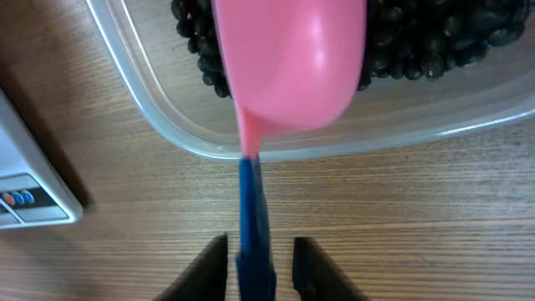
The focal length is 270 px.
With 9 centimeters more along my pointing direction, would I still be short of the scale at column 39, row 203? (yes/no)

Yes.

Must the jaws be moved left so they line up with the scale? (yes/no)

Yes.

